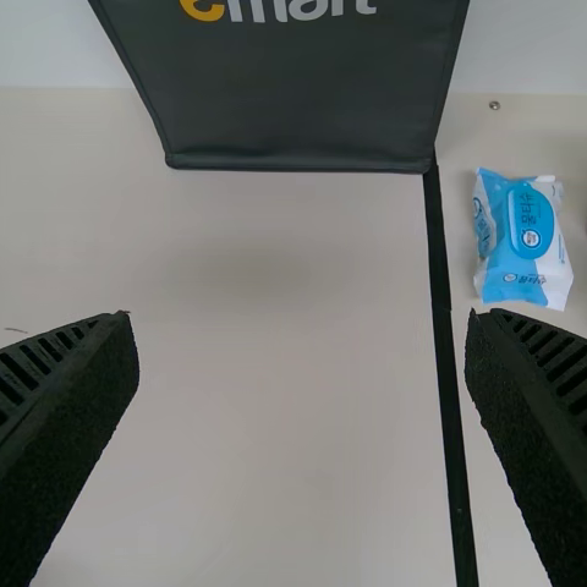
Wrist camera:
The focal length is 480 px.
[request] Give me the depth of the black strip at <442, 272>.
(A) 9.8 inches (B) 19.4 inches
[reply] B
[request] Sanity check: how long is the blue-and-white wipes pack at <524, 265> really?
(A) 20.1 inches (B) 41.4 inches (C) 9.7 inches (D) 4.7 inches
[reply] D
[request] Could you tell me the width of the blue-and-white wipes pack at <524, 265>?
(A) 3.2 inches (B) 13.8 inches (C) 6.6 inches (D) 28.7 inches
[reply] A
[request] What's the distance from my viewpoint to the blue-and-white wipes pack at <524, 265>?
(A) 11.1 inches (B) 26.9 inches (C) 17.3 inches
[reply] C
